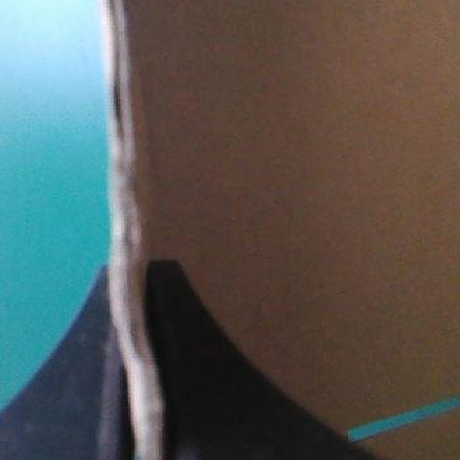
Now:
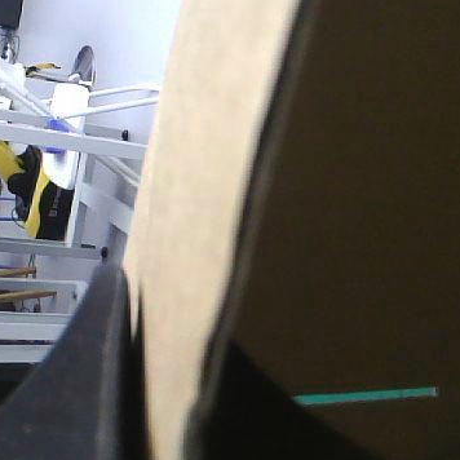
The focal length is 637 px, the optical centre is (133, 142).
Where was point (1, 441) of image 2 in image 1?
on the gripper
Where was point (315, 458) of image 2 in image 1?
on the gripper
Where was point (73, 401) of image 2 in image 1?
on the gripper
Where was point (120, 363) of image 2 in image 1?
on the gripper
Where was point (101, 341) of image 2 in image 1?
on the gripper
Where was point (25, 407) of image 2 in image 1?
on the gripper
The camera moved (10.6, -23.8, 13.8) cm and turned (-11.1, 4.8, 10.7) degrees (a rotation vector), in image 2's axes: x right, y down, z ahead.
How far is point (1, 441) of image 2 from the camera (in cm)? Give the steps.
In image 1: it moves with the camera, so can't triangulate
Estimated depth ≈ 6.6 cm
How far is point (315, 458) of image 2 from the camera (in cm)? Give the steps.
In image 1: it moves with the camera, so can't triangulate
Estimated depth ≈ 6.0 cm
